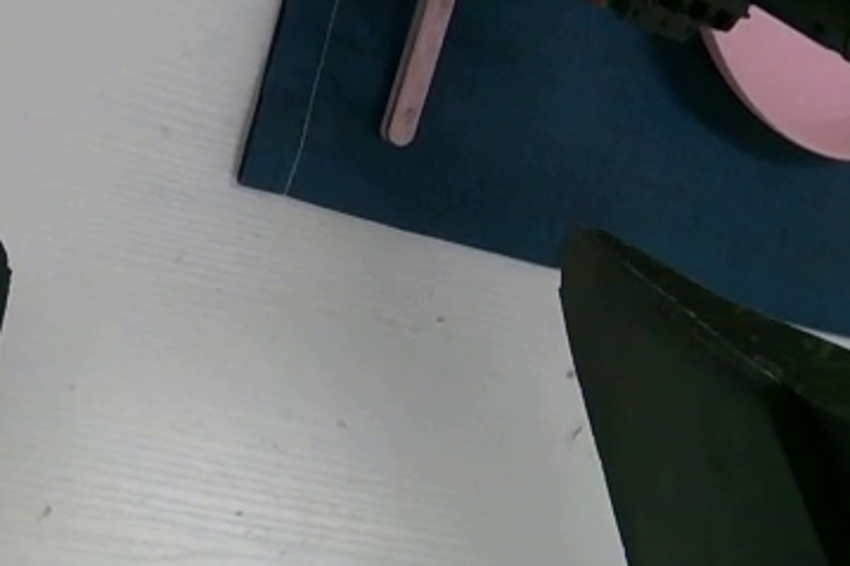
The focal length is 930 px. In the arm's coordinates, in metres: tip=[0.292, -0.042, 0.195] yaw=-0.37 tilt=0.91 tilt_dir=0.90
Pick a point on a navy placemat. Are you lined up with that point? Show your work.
Navy placemat: at (564, 121)
Spot straight below the gripper: (115, 176)
Gap right in the picture ≈ 0.185 m
Gap up in the picture ≈ 0.017 m
Picture right, in the arm's axes = (cos(yaw), sin(yaw)) = (cos(-0.37), sin(-0.37)) = (0.932, -0.362)
Picture up, in the arm's axes = (-sin(yaw), cos(yaw)) = (0.362, 0.932)
Move = gap right × picture right + gap up × picture up = 0.185 × (0.932, -0.362) + 0.017 × (0.362, 0.932) = (0.179, -0.051) m
Goal = tip + move = (0.292, -0.042) + (0.179, -0.051) = (0.471, -0.093) m
Length of the move = √(0.179² + (-0.051)²) = 0.186 m
Lined up (within 0.02 m)? 0.186 ≥ 0.02, so no
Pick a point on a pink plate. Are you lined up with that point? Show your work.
Pink plate: at (827, 107)
Spot straight below the gripper: (115, 176)
Gap right in the picture ≈ 0.322 m
Gap up in the picture ≈ 0.022 m
Picture right, in the arm's axes = (cos(yaw), sin(yaw)) = (cos(-0.37), sin(-0.37)) = (0.932, -0.362)
Picture up, in the arm's axes = (-sin(yaw), cos(yaw)) = (0.362, 0.932)
Move = gap right × picture right + gap up × picture up = 0.322 × (0.932, -0.362) + 0.022 × (0.362, 0.932) = (0.308, -0.096) m
Goal = tip + move = (0.292, -0.042) + (0.308, -0.096) = (0.600, -0.138) m
Length of the move = √(0.308² + (-0.096)²) = 0.323 m
Lined up (within 0.02 m)? 0.323 ≥ 0.02, so no
